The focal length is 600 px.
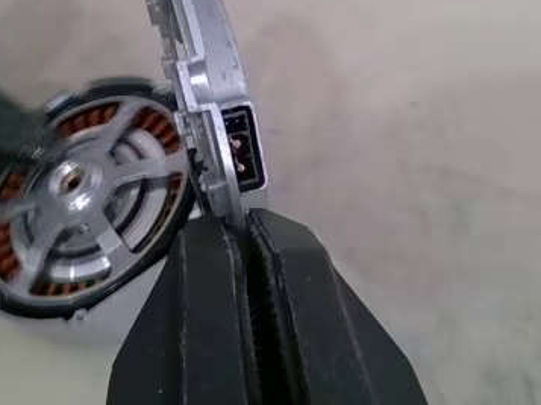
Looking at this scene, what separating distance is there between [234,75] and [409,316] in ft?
0.34

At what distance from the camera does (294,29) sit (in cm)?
23.1

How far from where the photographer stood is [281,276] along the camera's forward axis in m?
0.07

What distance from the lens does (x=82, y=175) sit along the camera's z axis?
18.2 cm

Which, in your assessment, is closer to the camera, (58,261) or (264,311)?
(264,311)

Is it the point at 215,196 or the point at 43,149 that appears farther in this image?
the point at 43,149

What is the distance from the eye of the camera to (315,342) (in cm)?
6.7

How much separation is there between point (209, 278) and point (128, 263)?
10.4 centimetres

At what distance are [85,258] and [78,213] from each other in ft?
0.05

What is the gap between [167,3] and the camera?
107mm

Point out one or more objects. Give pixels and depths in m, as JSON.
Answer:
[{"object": "small connector", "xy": [243, 138], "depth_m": 0.101}, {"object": "housing", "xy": [78, 207], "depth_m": 0.177}]

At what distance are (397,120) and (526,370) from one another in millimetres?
83

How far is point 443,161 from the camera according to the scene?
19.2 cm

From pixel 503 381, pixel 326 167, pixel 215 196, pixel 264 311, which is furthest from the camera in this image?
pixel 326 167

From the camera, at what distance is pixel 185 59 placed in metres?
0.10

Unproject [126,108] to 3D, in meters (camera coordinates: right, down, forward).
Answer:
(-0.047, -0.031, 0.193)

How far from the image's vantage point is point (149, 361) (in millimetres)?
65

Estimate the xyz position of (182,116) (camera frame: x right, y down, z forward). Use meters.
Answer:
(-0.015, -0.015, 0.102)
